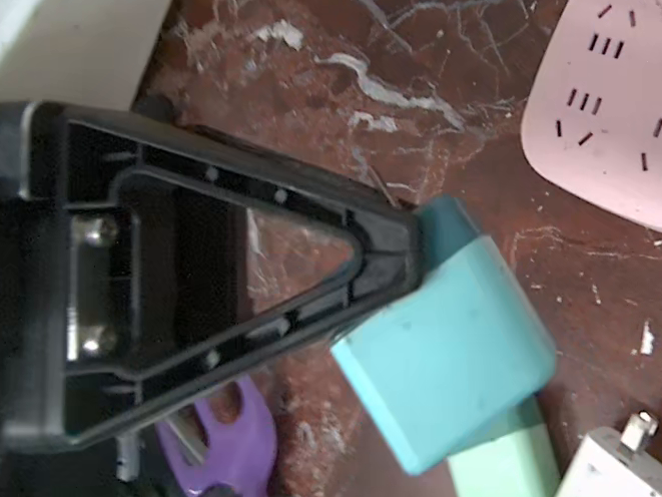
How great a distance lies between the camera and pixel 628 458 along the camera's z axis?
259 millimetres

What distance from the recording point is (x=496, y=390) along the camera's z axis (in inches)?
5.75

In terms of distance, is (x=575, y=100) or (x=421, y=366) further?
(x=575, y=100)

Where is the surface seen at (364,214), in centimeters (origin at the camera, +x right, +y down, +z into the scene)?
(0.8, -0.7, 14.9)

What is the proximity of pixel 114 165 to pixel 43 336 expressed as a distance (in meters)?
0.034

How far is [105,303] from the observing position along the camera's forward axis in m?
0.158

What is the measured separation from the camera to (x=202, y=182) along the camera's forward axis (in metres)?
0.152

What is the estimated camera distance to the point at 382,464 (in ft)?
1.207

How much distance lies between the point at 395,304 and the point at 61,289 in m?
0.067

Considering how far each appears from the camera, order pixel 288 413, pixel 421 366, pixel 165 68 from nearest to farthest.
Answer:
pixel 421 366 < pixel 288 413 < pixel 165 68

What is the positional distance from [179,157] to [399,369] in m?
0.064

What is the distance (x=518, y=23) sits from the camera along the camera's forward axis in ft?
1.107

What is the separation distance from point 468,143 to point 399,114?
0.171ft

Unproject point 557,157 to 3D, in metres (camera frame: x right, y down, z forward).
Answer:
(0.099, -0.036, 0.283)

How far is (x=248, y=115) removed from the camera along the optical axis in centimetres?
47.6

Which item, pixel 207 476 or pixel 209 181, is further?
pixel 207 476

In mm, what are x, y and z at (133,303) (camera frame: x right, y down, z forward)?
(-40, 9, 160)

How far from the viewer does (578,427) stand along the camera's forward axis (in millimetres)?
297

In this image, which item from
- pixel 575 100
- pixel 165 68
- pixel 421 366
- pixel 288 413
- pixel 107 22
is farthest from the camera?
pixel 165 68

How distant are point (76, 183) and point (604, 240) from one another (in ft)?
0.741

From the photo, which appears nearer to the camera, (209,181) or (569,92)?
(209,181)

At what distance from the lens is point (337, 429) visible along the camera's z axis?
1.284 feet

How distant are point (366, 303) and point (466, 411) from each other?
3.1 cm
